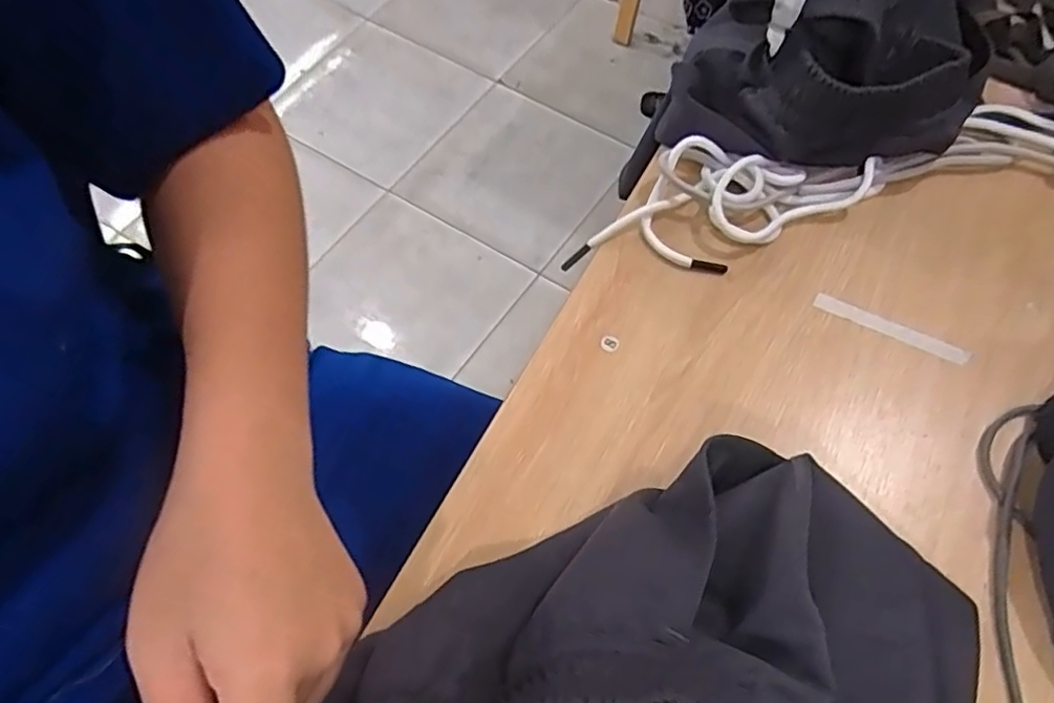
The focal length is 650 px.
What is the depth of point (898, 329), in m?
0.410
